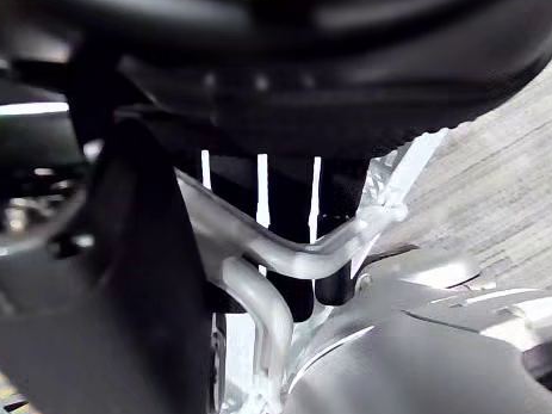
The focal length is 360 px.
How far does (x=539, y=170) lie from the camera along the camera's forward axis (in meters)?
0.594

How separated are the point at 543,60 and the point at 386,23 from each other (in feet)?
0.123

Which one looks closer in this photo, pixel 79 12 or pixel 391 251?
pixel 79 12

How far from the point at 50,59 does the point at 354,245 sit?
0.261 ft

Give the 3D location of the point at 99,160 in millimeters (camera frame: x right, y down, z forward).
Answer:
(-23, -6, 49)

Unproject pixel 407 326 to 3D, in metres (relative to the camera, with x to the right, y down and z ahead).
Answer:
(0.054, 0.049, 0.143)

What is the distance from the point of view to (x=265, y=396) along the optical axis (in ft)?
0.396

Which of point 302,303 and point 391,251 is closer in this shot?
point 302,303

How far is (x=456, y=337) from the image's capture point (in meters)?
0.122

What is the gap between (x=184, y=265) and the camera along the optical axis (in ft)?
0.203

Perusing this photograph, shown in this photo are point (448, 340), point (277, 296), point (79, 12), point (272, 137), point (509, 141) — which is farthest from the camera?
point (509, 141)

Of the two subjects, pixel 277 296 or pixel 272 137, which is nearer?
pixel 272 137

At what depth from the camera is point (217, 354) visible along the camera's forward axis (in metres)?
0.080

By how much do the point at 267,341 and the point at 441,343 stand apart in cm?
6.8

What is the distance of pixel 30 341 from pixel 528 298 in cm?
16.6

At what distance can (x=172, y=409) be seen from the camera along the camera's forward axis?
67mm

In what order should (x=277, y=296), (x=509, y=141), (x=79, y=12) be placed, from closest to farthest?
1. (x=79, y=12)
2. (x=277, y=296)
3. (x=509, y=141)

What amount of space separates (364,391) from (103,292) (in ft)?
0.327

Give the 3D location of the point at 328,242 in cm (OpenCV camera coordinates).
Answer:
(1.4, 1.0, 9.7)

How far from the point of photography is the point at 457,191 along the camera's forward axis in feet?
2.032

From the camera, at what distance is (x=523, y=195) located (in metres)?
0.599

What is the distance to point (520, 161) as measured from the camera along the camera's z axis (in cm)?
59.9

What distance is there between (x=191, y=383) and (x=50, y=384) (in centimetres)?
2.3
